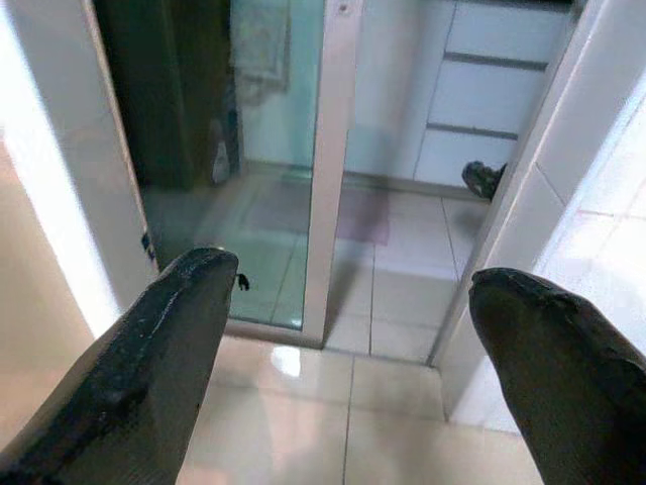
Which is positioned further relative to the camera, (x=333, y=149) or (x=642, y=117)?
(x=333, y=149)

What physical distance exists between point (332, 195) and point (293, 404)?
43.9 cm

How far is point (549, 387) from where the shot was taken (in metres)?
0.073

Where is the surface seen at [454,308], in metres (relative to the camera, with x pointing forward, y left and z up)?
(0.773, -0.251, -0.136)

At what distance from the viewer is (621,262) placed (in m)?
0.471

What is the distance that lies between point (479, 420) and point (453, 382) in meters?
0.080

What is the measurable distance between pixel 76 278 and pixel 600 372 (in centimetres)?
73.1

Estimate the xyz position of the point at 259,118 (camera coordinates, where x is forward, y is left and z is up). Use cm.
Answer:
(66.8, 10.0, 19.2)

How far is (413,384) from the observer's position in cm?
86.5

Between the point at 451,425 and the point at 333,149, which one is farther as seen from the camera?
the point at 451,425

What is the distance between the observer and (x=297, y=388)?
860 mm

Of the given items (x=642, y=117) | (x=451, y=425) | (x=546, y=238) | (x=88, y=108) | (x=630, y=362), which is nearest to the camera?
(x=630, y=362)

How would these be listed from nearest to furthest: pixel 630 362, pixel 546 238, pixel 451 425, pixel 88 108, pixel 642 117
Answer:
pixel 630 362, pixel 642 117, pixel 546 238, pixel 88 108, pixel 451 425

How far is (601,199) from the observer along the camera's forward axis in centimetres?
43.0

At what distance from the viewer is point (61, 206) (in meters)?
0.590

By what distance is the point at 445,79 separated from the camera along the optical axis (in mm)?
1124

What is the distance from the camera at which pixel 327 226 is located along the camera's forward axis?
2.464 feet

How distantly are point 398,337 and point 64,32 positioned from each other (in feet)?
2.719

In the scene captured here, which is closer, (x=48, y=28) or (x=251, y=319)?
(x=48, y=28)

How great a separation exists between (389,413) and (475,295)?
80.3cm

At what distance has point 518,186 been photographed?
54.7 cm

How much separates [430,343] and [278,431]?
38.9cm

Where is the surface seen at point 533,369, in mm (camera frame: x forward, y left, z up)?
(77, -40, -25)
